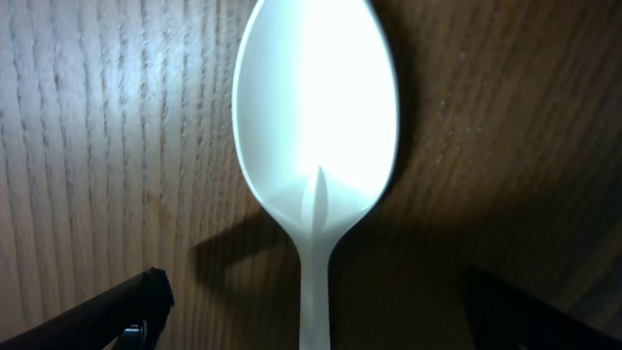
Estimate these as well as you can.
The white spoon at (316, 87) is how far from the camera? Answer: 7.5 cm
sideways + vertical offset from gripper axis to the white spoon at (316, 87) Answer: right: 0.2 cm, up: 5.8 cm
